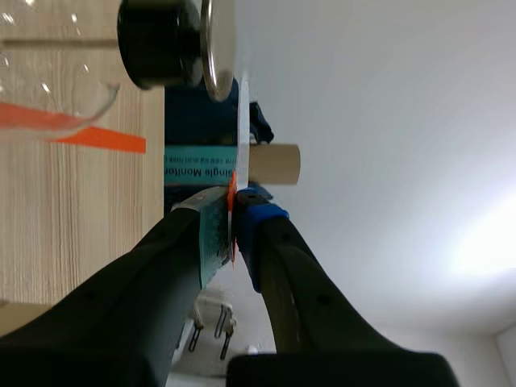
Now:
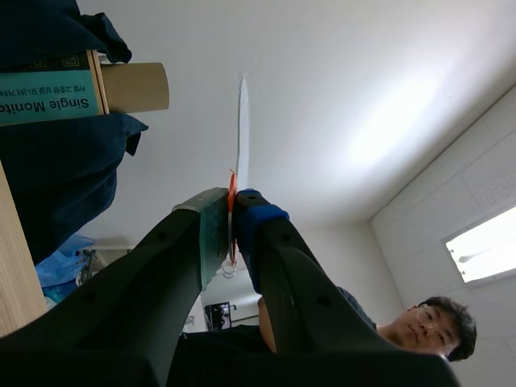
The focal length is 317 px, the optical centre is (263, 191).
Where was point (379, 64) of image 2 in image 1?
out of view
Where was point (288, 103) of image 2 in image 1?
[407, 188]
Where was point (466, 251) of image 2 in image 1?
out of view
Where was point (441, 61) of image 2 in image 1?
out of view
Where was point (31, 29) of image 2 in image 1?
[207, 115]
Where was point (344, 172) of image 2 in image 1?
[466, 271]
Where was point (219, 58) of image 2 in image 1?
[343, 141]
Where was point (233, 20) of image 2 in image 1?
[362, 109]
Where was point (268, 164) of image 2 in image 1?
[376, 247]
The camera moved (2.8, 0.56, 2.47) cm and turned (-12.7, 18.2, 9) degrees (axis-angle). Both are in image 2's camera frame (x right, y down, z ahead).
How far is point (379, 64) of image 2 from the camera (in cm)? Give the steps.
In image 1: out of view, so can't triangulate
Estimated depth ≈ 117.1 cm
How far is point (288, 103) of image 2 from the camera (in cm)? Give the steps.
In image 1: (407, 188)
Lens distortion: small
With the camera's turn undone = (407, 188) rotated by (12.7, -18.2, -9) degrees = (293, 106)
Parallax in x = 293 - 288 = 5 px, too small to triangulate
Estimated depth ≈ 126.0 cm
